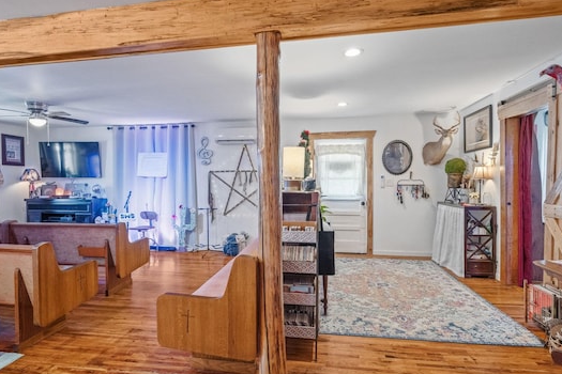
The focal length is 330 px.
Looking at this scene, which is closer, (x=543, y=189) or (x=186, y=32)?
(x=186, y=32)

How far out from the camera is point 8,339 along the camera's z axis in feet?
8.63

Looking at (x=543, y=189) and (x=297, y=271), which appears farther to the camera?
(x=543, y=189)

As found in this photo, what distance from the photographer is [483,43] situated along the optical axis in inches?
108

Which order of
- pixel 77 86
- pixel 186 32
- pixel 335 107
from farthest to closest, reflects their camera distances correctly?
1. pixel 335 107
2. pixel 77 86
3. pixel 186 32

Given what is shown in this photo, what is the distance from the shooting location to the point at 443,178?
552 cm

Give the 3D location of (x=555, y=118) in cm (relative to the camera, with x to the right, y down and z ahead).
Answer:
(250, -63, 313)

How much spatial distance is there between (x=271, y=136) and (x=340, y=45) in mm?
1289

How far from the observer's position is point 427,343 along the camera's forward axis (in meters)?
2.60

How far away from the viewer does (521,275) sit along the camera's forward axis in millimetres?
4062

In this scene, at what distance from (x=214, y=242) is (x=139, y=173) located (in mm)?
1920

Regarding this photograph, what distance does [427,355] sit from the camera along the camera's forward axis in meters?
2.43

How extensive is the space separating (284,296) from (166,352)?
39.2 inches

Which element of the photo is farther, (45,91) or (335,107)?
(335,107)

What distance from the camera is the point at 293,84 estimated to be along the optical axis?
12.5 feet

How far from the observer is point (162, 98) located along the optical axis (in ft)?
14.4

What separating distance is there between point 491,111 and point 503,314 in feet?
8.34

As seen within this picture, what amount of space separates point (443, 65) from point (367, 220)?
119 inches

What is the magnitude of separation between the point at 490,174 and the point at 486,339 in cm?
232

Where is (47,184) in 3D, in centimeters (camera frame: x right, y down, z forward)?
(-439, -5, 609)

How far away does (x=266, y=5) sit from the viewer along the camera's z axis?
1.88 metres

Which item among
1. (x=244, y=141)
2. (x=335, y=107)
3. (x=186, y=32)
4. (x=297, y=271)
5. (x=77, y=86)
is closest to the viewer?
(x=186, y=32)

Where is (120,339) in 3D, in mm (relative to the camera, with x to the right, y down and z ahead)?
(-1303, 1236, 2643)
